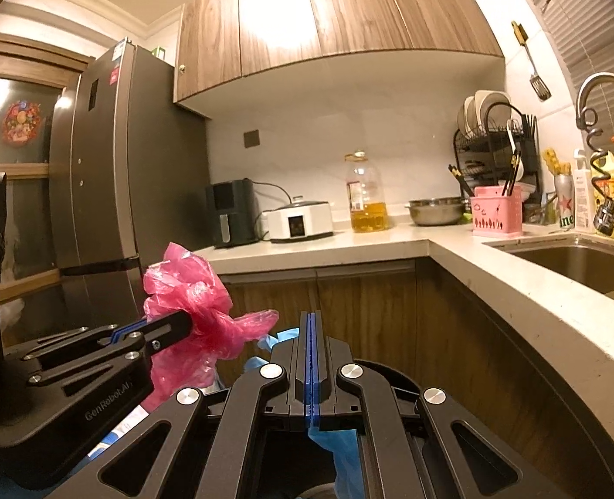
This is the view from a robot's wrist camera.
### Find how much deeper the point at (x=208, y=133) is than the point at (x=519, y=184) in this image. Roughly is fine. Reply in plain English.
The point at (x=208, y=133) is farther by 66 cm.

### Guess how far the point at (x=390, y=153) is from the lens. Roughly is fine. Reply in plain English.
120 cm or so.

### Range to the point at (x=338, y=251)? Roughly is fine. Reply in plain English.
The camera is 75 cm from the point at (x=338, y=251).

### Tell me the distance from the viewpoint to the point at (x=360, y=102). Roughly is fine. Reply in plain English.
It's roughly 118 cm from the lens.

### Could you tell me how far apart the point at (x=390, y=153) and the point at (x=360, y=102) really are? Roughly is fine. Reply in plain English.
About 31 cm, straight-line.

### Is the point at (x=241, y=129) nearer the camera than the point at (x=440, y=163), or is it the reverse? Reply in plain English.
The point at (x=440, y=163) sits closer.

### Find the real distance, not the image one, between the point at (x=241, y=129) and the point at (x=440, y=163). Roughly is fine. Reply in plain English.
I get 106 cm.

### How much distance lies between the point at (x=338, y=251) and the point at (x=519, y=184), point to point? Roughly is fine. Reply in plain English.
My estimate is 72 cm.

